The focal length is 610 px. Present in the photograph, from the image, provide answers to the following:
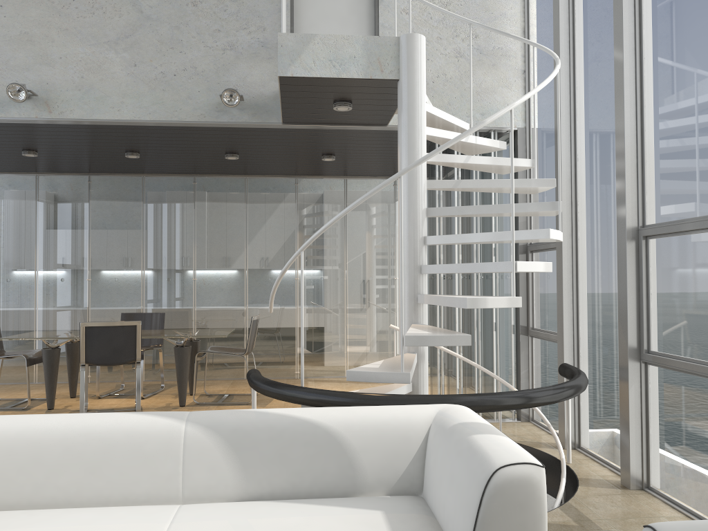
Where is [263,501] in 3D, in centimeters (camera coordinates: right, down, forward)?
(-38, 98, 253)

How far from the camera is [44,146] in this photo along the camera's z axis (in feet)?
20.7

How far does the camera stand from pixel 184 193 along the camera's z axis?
8036mm

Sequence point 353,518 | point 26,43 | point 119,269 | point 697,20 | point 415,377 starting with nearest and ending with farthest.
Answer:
point 353,518, point 697,20, point 415,377, point 26,43, point 119,269

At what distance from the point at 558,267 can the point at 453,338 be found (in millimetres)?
1865

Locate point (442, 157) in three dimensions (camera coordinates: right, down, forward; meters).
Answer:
(0.64, -0.77, 4.38)

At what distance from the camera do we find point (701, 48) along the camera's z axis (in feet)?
10.7

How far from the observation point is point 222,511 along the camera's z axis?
2.41 metres

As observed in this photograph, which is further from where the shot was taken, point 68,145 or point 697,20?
point 68,145

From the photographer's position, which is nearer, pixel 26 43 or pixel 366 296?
pixel 26 43

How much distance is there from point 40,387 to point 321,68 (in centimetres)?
570

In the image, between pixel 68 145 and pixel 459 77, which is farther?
pixel 68 145

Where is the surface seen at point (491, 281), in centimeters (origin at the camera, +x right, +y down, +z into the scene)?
(127, 15, 568)

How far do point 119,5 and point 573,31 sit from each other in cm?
381

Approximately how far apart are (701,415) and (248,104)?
416cm

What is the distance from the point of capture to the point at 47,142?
615 centimetres

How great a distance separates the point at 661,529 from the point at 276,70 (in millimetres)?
4851

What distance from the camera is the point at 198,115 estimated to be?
212 inches

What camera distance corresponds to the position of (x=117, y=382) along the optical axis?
789cm

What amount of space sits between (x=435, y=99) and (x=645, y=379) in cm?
305

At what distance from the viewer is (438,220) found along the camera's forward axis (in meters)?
5.60

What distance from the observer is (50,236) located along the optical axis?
7.89 metres

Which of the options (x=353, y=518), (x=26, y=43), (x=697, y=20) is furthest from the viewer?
(x=26, y=43)
